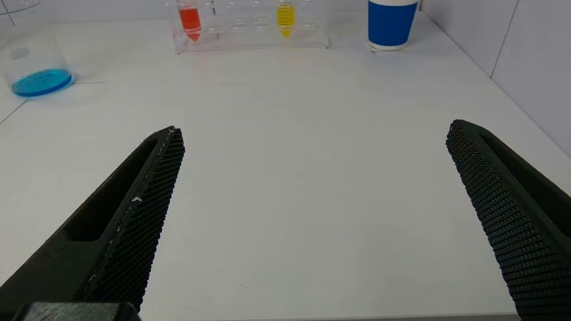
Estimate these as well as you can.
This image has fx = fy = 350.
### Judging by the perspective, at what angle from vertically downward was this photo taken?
Approximately 50 degrees.

